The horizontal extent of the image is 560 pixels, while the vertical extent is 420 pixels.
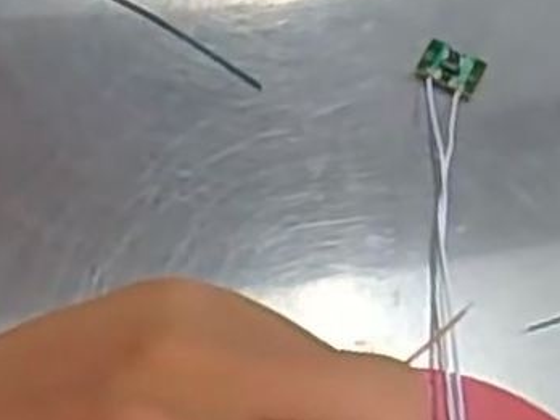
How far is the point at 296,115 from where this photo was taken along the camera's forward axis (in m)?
0.304

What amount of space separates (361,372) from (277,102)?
0.101 metres

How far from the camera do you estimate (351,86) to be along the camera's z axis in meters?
0.302

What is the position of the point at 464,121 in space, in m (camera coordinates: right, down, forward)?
(0.048, -0.023, 0.303)

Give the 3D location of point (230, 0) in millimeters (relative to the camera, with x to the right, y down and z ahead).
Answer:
(-13, -56, 314)

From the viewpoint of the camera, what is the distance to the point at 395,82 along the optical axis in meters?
0.302

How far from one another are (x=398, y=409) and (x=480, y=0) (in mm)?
135

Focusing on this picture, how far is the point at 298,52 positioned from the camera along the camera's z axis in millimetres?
306

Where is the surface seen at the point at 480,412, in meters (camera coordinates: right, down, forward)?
(0.046, 0.047, 0.272)

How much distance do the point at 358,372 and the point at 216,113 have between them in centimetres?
10.6

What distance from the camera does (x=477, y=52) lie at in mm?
309

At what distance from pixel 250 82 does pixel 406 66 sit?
4.1 cm

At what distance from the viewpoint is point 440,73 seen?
302mm

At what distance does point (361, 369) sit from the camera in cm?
22.5

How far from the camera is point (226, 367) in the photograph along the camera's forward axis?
217 millimetres

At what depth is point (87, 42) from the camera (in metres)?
0.313
